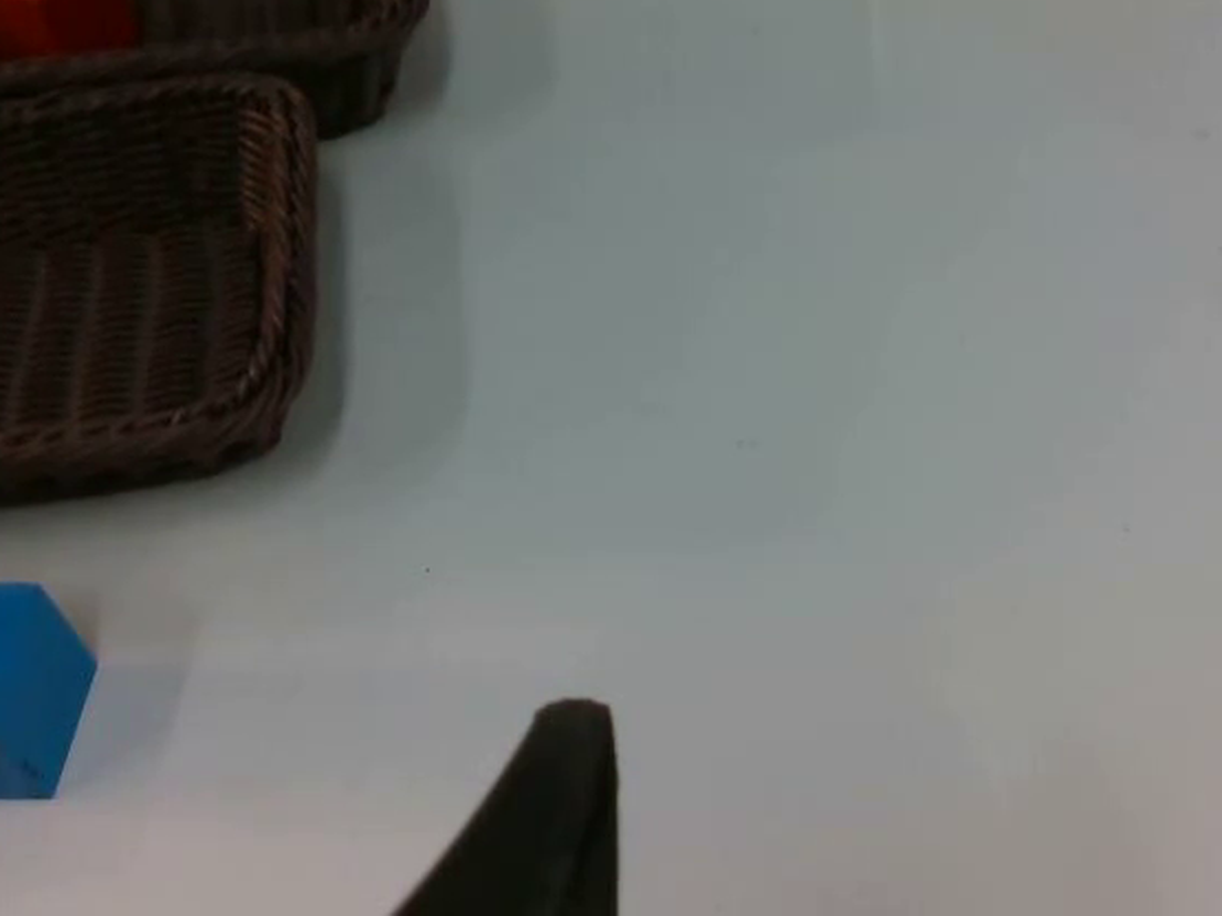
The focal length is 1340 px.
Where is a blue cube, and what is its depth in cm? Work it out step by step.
Position in the image: (31, 668)
Edge pixels: (34, 586), (34, 798)
Apparent span = 798 - 586 = 212 px
Real span: about 6.5 cm
Distance = focal length * real span / apparent span = 1340 * 6.5 / 212 = 41.1 cm
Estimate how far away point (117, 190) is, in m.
0.557
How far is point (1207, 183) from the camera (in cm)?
57.1
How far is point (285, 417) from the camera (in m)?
0.512
